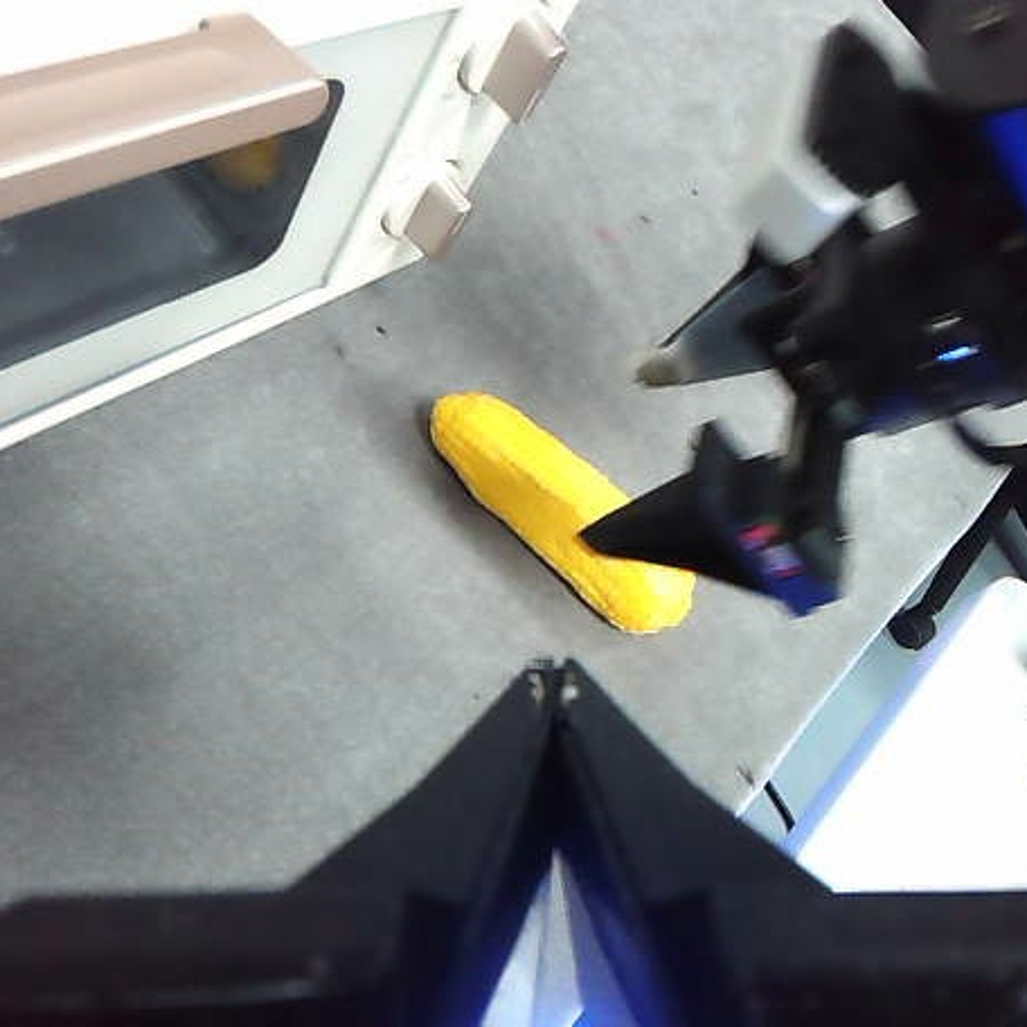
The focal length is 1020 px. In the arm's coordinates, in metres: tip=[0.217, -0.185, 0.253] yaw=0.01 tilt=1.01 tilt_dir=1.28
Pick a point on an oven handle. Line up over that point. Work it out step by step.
Oven handle: pixel (41, 140)
Where the gripper would land: (216, 993)
Offset right in the image: about -0.084 m
Offset up in the image: about 0.112 m
Image right, in the arm's axes = (cos(yaw), sin(yaw)) = (cos(0.01), sin(0.01)) = (1.000, 0.010)
Image up, in the arm's axes = (-sin(yaw), cos(yaw)) = (-0.010, 1.000)
Move = offset right * image right + offset up * image up = -0.084 * (1.000, 0.010) + 0.112 * (-0.010, 1.000) = (-0.085, 0.111) m
Goal = tip + move = (0.217, -0.185) + (-0.085, 0.111) = (0.132, -0.074) m
Distance to move = sqrt((-0.085)^2 + 0.111^2) = 0.140 m
Lined up already (within 0.02 m)? 0.140 >= 0.02, so no
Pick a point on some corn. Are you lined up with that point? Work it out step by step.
Corn: pixel (550, 507)
Where the gripper would land: (216, 993)
Offset right in the image: about 0.095 m
Offset up in the image: about 0.176 m
Image right, in the arm's axes = (cos(yaw), sin(yaw)) = (cos(0.01), sin(0.01)) = (1.000, 0.010)
Image up, in the arm's axes = (-sin(yaw), cos(yaw)) = (-0.010, 1.000)
Move = offset right * image right + offset up * image up = 0.095 * (1.000, 0.010) + 0.176 * (-0.010, 1.000) = (0.093, 0.177) m
Goal = tip + move = (0.217, -0.185) + (0.093, 0.177) = (0.310, -0.008) m
Distance to move = sqrt(0.093^2 + 0.177^2) = 0.200 m
Lined up (within 0.02 m)? 0.200 >= 0.02, so no
